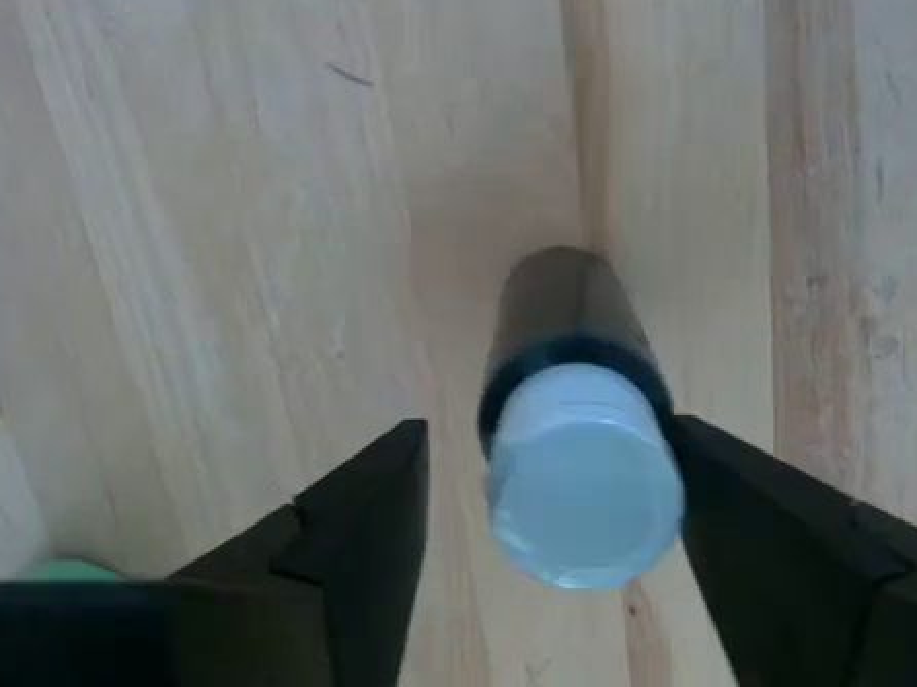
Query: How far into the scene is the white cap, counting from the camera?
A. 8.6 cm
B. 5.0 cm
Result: A. 8.6 cm
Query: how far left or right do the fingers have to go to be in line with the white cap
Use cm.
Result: 0.3 cm right
